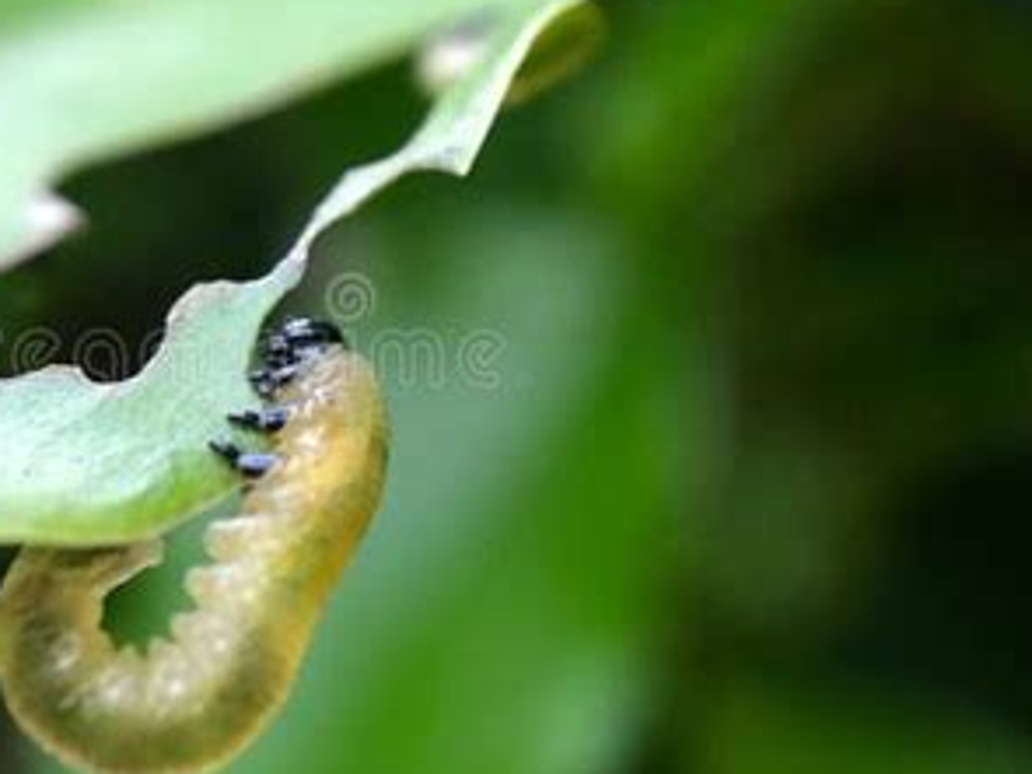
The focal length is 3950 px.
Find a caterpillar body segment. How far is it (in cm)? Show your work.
Pixel: (222, 593)
Edge pixels: (57, 754), (379, 387)
Size in the image = sqrt((379 - 57)^2 + (754 - 387)^2) = 488 px
Real size ≈ 1.1 cm
Depth = focal length * real size / size in the image = 3950 * 1.1 / 488 = 8.9 cm
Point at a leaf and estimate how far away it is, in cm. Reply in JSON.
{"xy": [397, 705], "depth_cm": 13.8}
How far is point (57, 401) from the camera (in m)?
0.088
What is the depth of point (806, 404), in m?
0.156
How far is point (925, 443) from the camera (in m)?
0.154
